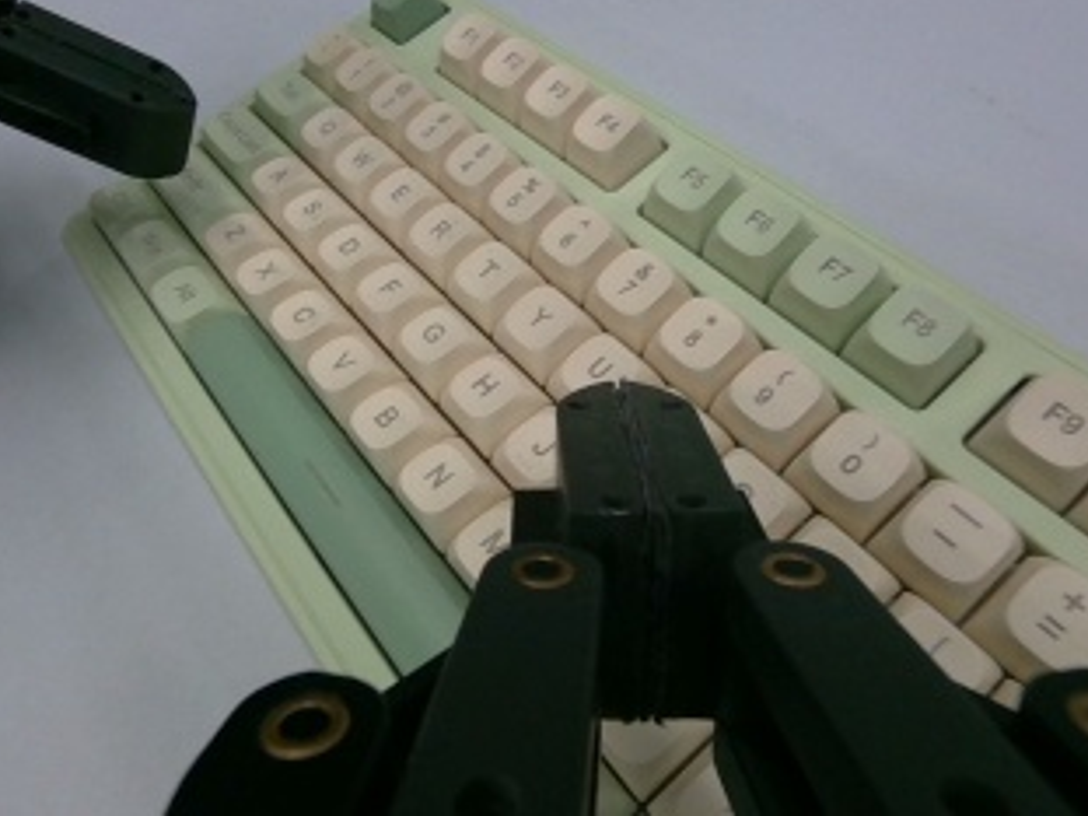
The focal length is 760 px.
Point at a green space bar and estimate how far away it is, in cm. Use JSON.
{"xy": [400, 586], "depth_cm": 14.0}
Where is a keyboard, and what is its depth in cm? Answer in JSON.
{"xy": [453, 239], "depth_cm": 18.0}
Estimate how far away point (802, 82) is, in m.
0.235
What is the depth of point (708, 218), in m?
0.164
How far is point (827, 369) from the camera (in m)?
0.147
